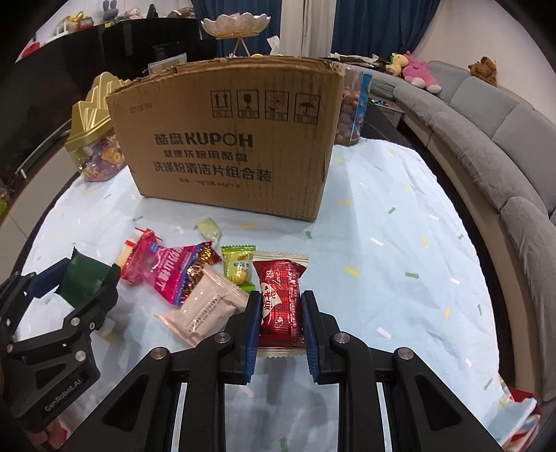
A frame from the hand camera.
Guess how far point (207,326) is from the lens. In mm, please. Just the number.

133

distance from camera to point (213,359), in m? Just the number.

0.062

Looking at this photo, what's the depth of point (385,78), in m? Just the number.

1.283

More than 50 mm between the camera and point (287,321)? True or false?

true

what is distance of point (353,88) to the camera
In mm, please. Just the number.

262

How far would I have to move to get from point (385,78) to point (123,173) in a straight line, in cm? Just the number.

198.5

